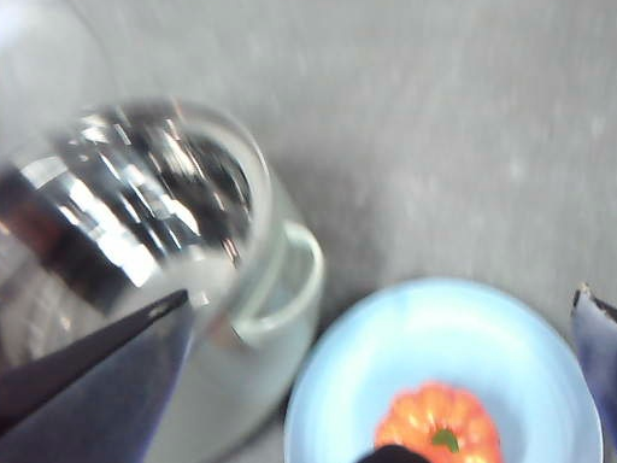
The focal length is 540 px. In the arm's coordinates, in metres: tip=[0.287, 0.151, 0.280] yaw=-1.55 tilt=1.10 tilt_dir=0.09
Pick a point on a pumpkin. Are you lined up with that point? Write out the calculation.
Pumpkin: pixel (440, 444)
Where the gripper would land if lowered straight down: below the picture
Error right in the picture ≈ 0.005 m
Error up in the picture ≈ 0.031 m
Picture right, in the arm's axes = (cos(yaw), sin(yaw)) = (cos(-1.55), sin(-1.55)) = (0.021, -1.000)
Picture up, in the arm's axes = (-sin(yaw), cos(yaw)) = (1.000, 0.021)
Move = error right · picture right + error up · picture up = 0.005 · (0.021, -1.000) + 0.031 · (1.000, 0.021) = (0.031, -0.004) m
Goal = tip + move = (0.287, 0.151) + (0.031, -0.004) = (0.318, 0.147) m
Length of the move = √(0.031² + (-0.004)²) = 0.031 m
Lined up (within 0.02 m)? 0.031 ≥ 0.02, so no
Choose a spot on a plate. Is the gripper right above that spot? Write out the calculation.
Plate: pixel (518, 357)
Where the gripper would land if lowered straight down: below the picture
Error right in the picture ≈ 0.061 m
Error up in the picture ≈ 0.101 m
Picture right, in the arm's axes = (cos(yaw), sin(yaw)) = (cos(-1.55), sin(-1.55)) = (0.021, -1.000)
Picture up, in the arm's axes = (-sin(yaw), cos(yaw)) = (1.000, 0.021)
Move = error right · picture right + error up · picture up = 0.061 · (0.021, -1.000) + 0.101 · (1.000, 0.021) = (0.102, -0.059) m
Goal = tip + move = (0.287, 0.151) + (0.102, -0.059) = (0.389, 0.092) m
Length of the move = √(0.102² + (-0.059)²) = 0.118 m
Lined up (within 0.02 m)? 0.118 ≥ 0.02, so no
